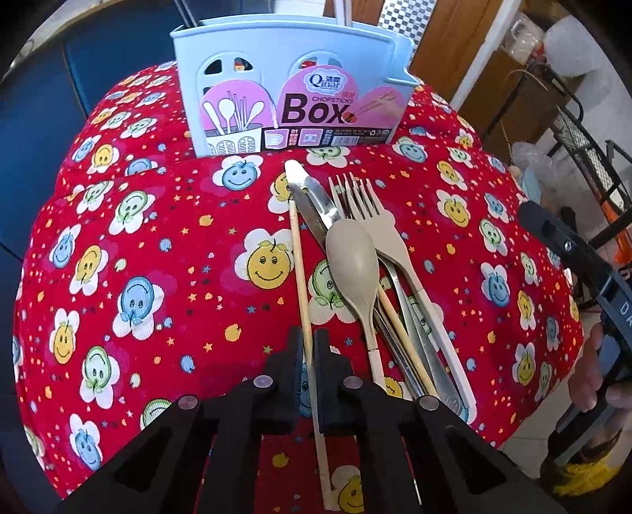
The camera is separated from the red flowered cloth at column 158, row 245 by 133 millimetres.
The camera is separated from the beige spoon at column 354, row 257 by 134 millimetres.
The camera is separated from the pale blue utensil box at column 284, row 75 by 121 millimetres.
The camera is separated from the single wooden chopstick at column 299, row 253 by 141 millimetres.
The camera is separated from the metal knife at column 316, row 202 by 155 millimetres.
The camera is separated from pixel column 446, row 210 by 177 millimetres.
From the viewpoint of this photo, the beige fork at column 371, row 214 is 157 millimetres away.
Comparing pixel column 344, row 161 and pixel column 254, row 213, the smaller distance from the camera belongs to pixel column 254, row 213.
